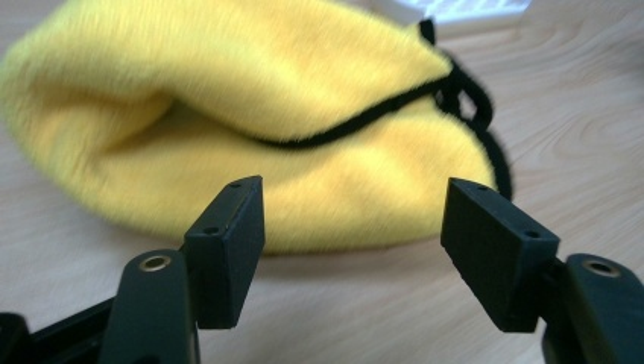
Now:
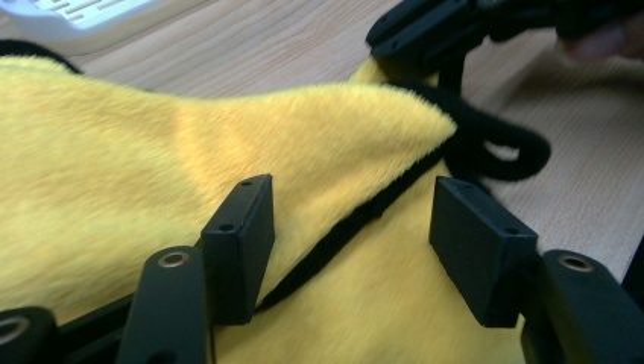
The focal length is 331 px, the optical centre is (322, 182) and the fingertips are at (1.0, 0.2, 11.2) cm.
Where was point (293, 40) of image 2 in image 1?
[562, 77]
